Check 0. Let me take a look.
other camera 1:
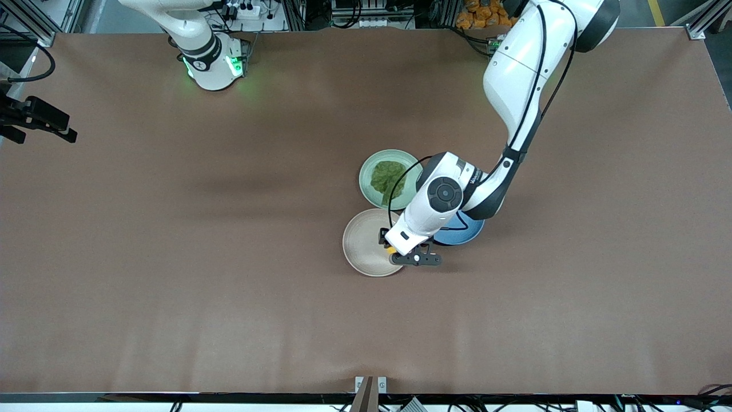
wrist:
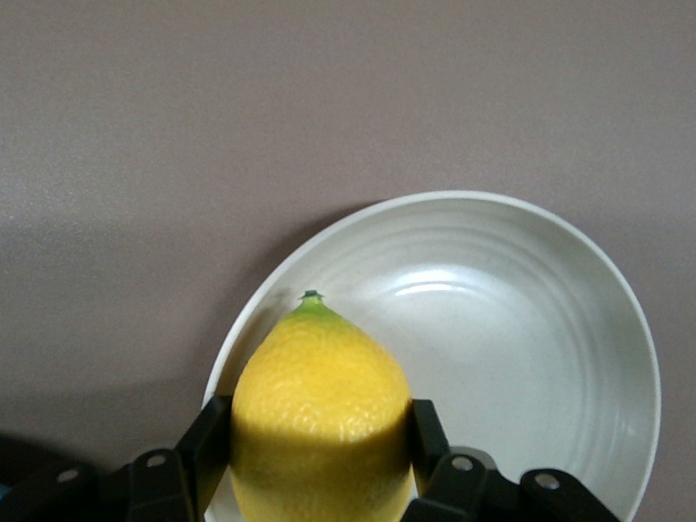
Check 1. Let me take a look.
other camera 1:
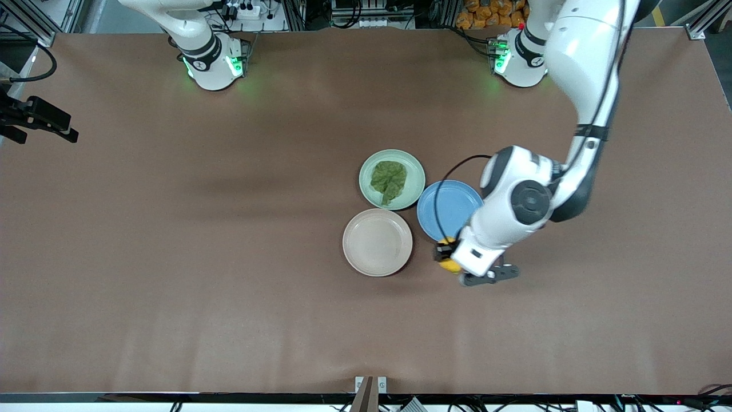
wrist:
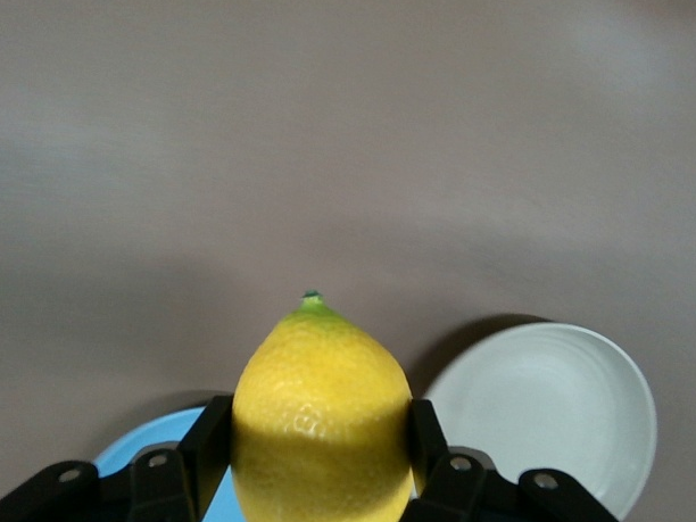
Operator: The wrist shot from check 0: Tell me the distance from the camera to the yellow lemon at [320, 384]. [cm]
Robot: About 13.3 cm.
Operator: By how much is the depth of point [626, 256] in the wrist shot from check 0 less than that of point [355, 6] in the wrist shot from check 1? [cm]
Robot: 7.1 cm.
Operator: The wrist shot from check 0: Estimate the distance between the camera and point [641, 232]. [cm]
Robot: About 21.4 cm.
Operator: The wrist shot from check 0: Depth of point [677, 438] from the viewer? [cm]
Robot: About 22.8 cm.
